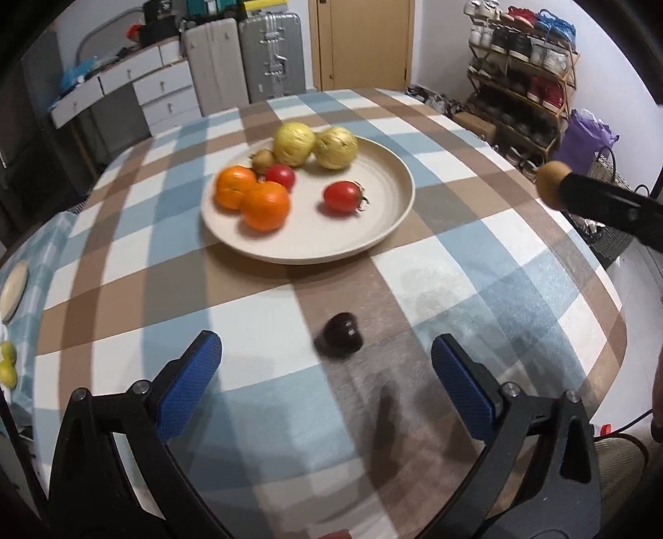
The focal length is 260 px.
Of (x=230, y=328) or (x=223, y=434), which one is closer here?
(x=223, y=434)

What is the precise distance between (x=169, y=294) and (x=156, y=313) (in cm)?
2.5

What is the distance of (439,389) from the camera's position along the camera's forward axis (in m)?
0.17

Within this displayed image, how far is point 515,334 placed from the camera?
187 millimetres

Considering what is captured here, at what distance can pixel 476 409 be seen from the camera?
66mm

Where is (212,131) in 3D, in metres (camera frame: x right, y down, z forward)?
(-0.254, -0.292, 0.481)

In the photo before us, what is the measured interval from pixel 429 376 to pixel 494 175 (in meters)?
0.36

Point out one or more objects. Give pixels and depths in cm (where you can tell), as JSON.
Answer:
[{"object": "small brown fruit", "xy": [263, 159], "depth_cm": 31.6}, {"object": "shoe rack", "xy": [522, 74]}, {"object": "cream plate", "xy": [385, 216], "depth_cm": 27.1}, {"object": "small dish", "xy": [15, 291]}, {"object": "dark plum-like fruit", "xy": [340, 333], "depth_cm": 17.6}]

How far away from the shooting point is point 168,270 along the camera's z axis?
9.73 inches

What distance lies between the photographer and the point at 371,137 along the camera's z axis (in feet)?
1.35

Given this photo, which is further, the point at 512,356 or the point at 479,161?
the point at 479,161

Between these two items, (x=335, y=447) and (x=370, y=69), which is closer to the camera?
(x=335, y=447)

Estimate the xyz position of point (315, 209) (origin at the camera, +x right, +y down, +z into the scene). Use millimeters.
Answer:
(-11, -59, 288)

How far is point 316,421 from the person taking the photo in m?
0.16

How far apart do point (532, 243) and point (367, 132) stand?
33.9 centimetres

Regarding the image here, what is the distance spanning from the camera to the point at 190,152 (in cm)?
42.4

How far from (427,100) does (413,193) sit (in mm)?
2580

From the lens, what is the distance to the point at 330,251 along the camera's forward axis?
24.9 cm
